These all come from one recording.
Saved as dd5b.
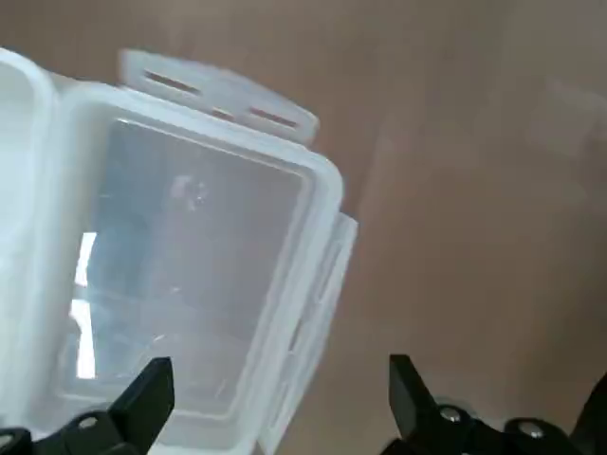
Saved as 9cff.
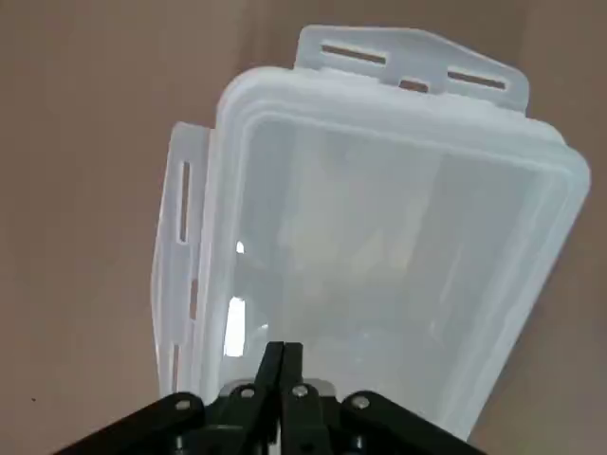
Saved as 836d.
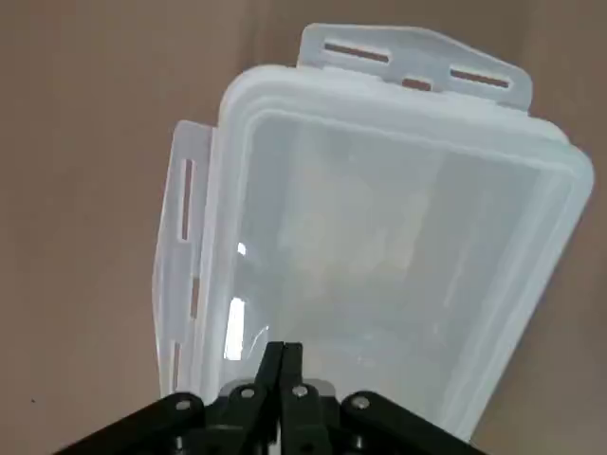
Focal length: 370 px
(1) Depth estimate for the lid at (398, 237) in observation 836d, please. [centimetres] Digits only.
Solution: 25.6
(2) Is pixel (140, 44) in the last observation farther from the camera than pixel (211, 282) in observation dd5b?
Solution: nope
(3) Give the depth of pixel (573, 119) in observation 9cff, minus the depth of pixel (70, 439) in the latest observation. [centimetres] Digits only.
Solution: -10.7
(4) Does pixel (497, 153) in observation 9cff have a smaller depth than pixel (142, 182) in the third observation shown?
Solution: yep
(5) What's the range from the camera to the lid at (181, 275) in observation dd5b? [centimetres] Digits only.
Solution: 31.3
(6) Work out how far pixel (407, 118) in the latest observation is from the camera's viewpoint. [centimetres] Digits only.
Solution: 15.2
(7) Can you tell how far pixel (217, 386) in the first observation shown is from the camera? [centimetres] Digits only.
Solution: 35.4
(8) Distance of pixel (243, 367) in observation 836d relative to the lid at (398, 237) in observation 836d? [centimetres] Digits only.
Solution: 14.1
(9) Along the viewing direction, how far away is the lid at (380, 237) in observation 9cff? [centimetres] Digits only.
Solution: 26.5
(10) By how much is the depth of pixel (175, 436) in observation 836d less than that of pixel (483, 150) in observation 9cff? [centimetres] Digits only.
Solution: 6.7
